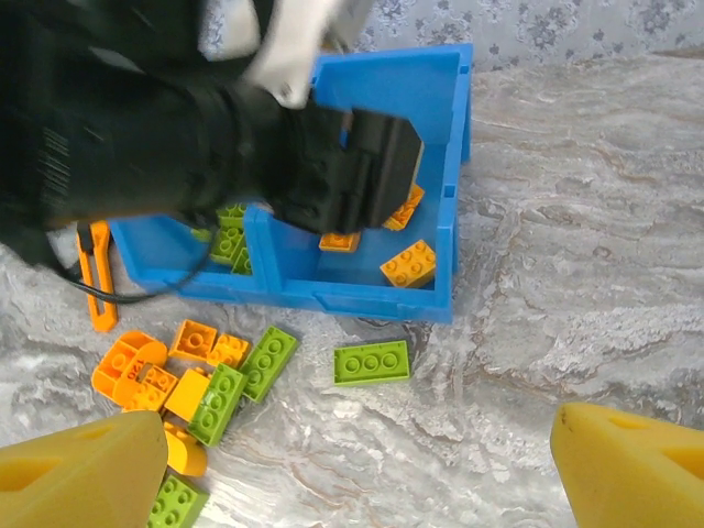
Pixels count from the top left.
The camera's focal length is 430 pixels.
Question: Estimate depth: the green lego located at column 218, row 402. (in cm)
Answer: 37.3 cm.

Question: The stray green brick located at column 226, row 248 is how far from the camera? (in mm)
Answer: 454 mm.

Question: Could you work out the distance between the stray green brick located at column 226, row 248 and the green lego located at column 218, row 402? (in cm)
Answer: 16.0 cm.

